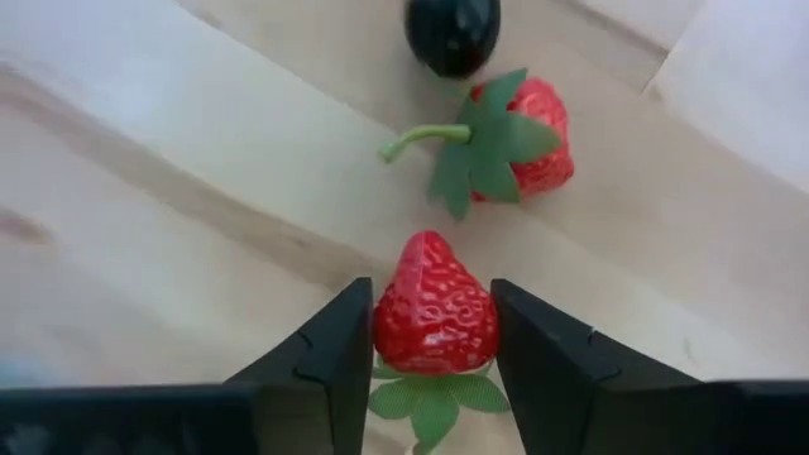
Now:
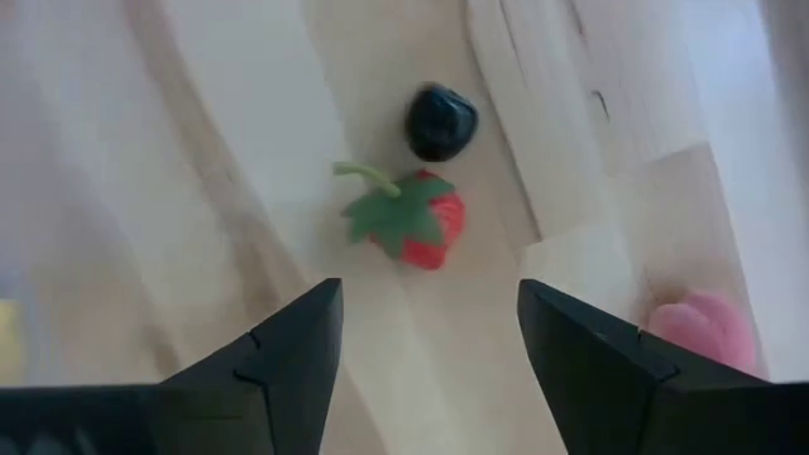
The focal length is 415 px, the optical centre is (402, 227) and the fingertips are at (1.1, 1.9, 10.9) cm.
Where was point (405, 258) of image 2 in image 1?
[526, 189]
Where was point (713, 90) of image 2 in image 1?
out of view
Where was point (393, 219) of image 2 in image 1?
[483, 160]
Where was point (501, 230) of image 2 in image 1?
[610, 80]
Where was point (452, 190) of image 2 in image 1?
[524, 76]
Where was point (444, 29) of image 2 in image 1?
out of view
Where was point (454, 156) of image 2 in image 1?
[495, 42]
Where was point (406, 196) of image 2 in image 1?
[478, 126]
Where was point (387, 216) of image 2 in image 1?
[475, 163]
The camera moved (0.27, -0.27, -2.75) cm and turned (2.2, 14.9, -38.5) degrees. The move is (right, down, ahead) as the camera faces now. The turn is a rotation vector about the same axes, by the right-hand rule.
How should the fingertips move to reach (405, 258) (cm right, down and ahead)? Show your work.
In image 1: (526, 189)
Lens distortion: small
Without the rotation = (526, 189) rotated by (-2.2, -14.9, 38.5) degrees = (414, 253)
Disparity in x = 414 − 405 = 9 px, too small to triangulate
Estimated depth ≈ 14.1 cm
Right of the camera = (x − centre x) × depth / focal length = (405 − 402) × 14.1 / 415 = 0.1 cm
Down from the camera = (y − centre y) × depth / focal length = (258 − 227) × 14.1 / 415 = 1.1 cm
Offset = (right, down, depth) − fingertips = (0.1, 1.1, 14.1) − (1.1, 1.9, 10.9) = (-1.0, -0.8, 3.2) cm
Between the fingers? no
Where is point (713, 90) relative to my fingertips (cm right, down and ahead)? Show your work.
In image 1: out of view, so can't triangulate
Estimated depth ≈ 15.9 cm
Right of the camera ≈ 12.1 cm
Down from the camera ≈ -5.4 cm
Offset = (right, down, depth) − fingertips = (12.1, -5.4, 15.9) − (1.1, 1.9, 10.9) = (11.0, -7.3, 5.0) cm
Between the fingers? no
